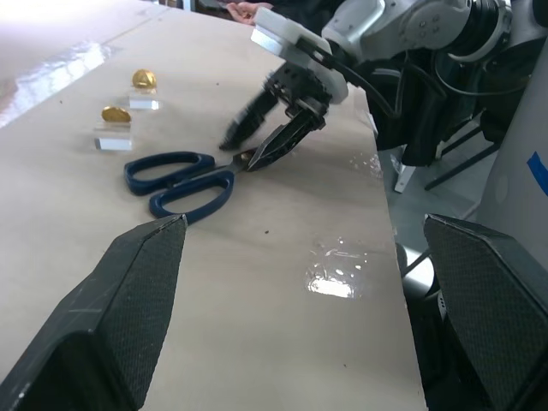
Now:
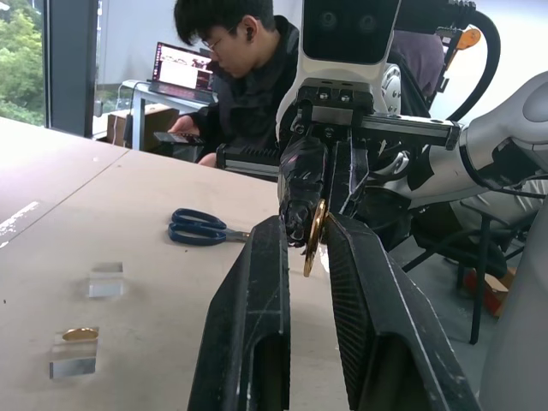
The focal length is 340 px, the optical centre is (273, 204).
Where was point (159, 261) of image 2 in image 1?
[191, 89]
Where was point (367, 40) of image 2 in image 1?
out of view
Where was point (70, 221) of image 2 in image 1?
[114, 56]
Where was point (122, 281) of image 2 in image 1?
[156, 96]
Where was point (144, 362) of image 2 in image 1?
[171, 149]
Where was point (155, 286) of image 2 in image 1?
[185, 104]
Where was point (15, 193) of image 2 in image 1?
[66, 32]
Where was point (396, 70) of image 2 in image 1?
out of view
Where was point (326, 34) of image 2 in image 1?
out of view
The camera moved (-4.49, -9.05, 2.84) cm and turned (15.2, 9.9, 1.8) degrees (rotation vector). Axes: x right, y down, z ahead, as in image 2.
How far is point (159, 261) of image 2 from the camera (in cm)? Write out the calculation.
Match in image 1: (191, 89)
Lens distortion: small
Without the rotation = (191, 89) rotated by (-15.2, -9.9, -1.8) degrees = (129, 183)
Parallax in y = 183 − 261 = -78 px
Pixels from centre = 183 − 204 = -21 px
Depth = (focal length × move down − pixels from centre × move ahead) ÷ parallax = (340 × (-9.05) − (-21) × 2.84) ÷ (-78) = (-3077 − (-59.64)) ÷ (-78) = -3017.36 ÷ (-78) = 38.7 cm
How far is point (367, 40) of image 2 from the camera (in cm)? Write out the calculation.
Match in image 1: out of view, so can't triangulate
Depth by eye ≈ 15.5 cm
